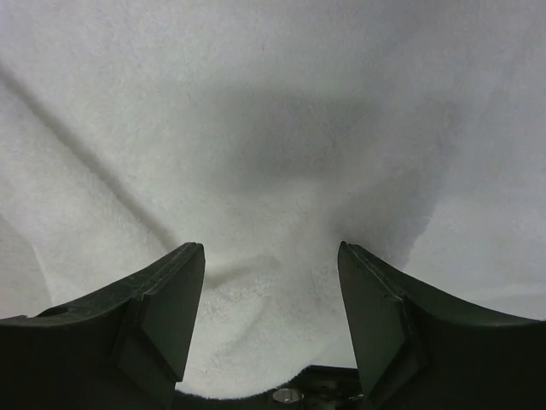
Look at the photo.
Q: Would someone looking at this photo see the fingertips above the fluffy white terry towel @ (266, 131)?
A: no
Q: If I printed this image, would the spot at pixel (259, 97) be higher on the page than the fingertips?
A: yes
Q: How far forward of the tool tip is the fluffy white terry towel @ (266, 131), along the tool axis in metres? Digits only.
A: 0.047
